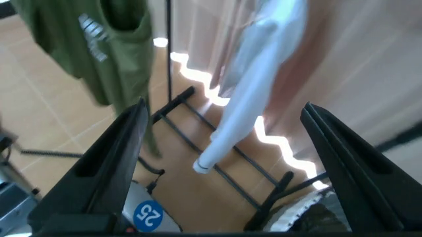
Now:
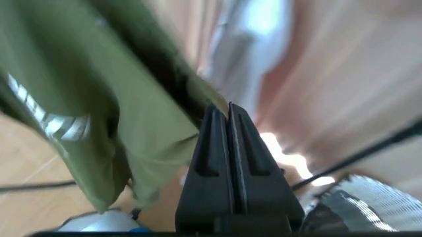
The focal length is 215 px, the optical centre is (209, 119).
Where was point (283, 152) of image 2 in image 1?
[294, 156]
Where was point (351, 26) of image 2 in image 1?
[369, 36]
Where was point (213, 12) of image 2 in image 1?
[243, 14]
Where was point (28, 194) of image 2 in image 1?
[58, 160]
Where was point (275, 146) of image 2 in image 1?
[287, 150]
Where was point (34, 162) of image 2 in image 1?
[66, 134]
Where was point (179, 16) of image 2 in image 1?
[211, 16]
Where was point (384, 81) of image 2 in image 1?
[397, 92]
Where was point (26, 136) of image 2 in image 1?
[62, 110]
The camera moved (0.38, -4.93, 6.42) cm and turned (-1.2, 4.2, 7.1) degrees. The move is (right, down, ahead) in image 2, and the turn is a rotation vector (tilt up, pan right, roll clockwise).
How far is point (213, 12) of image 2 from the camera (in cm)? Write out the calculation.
In image 1: (243, 14)
Lens distortion: small
Without the rotation = (243, 14) rotated by (1.2, -4.2, -7.1) degrees = (214, 7)
Parallax in y = 7 - 12 = -5 px, too small to triangulate
Depth ≈ 73.0 cm
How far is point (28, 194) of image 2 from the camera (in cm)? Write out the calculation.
In image 1: (58, 160)
Lens distortion: small
Without the rotation = (58, 160) rotated by (1.2, -4.2, -7.1) degrees = (40, 178)
Parallax in y = 178 - 194 = -16 px
Pixels from centre = 178 - 119 = 59 px
Depth = (focal length * move down - pixels from centre * move ahead) / parallax = (215 * (-4.93) - 59 * 6.42) / (-16) = (-1059.95 - 378.78) / (-16) = -1438.73 / (-16) = 89.9 cm
